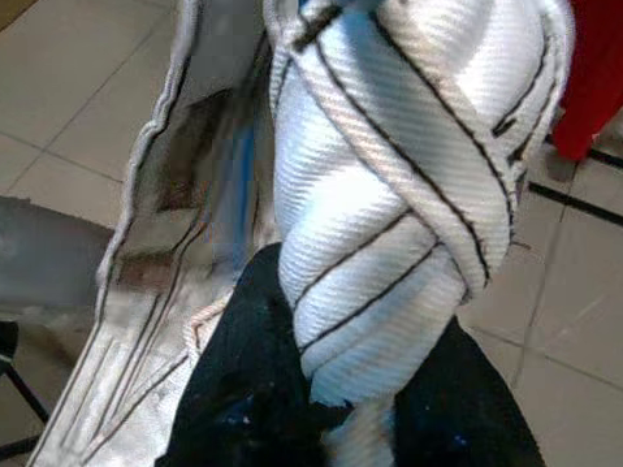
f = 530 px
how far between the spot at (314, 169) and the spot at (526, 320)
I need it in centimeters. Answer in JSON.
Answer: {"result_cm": 96.8}
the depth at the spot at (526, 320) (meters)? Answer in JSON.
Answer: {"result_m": 0.935}
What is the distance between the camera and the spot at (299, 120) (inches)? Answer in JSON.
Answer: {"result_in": 2.4}
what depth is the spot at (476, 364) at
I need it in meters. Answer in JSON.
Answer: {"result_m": 0.063}
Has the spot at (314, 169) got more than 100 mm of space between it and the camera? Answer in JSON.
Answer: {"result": false}
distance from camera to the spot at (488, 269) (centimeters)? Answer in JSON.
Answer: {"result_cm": 6.2}
